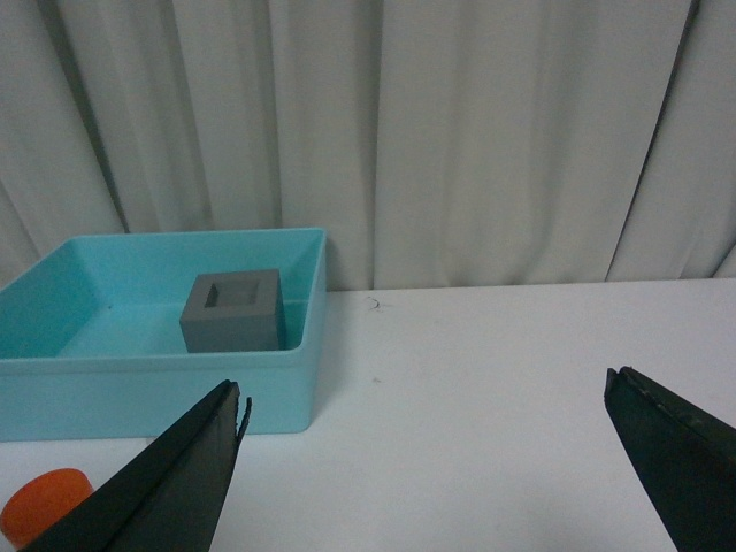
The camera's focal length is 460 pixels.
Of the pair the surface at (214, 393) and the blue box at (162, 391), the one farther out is the blue box at (162, 391).
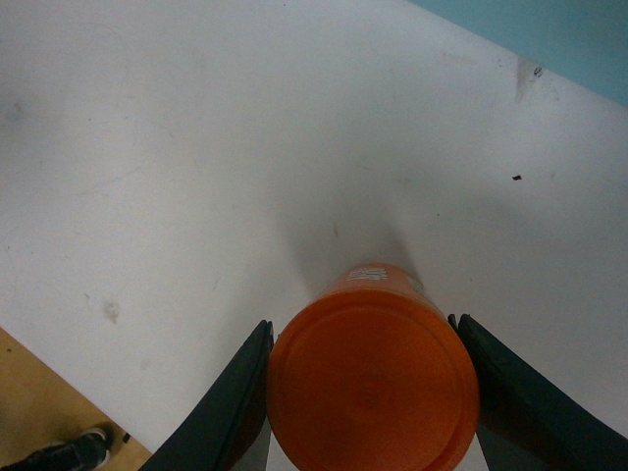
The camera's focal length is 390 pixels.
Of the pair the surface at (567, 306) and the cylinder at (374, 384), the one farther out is the surface at (567, 306).
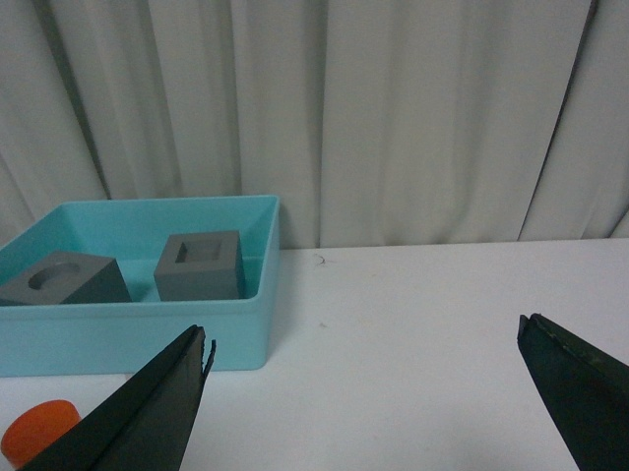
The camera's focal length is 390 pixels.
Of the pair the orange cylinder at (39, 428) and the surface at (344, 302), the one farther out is the surface at (344, 302).
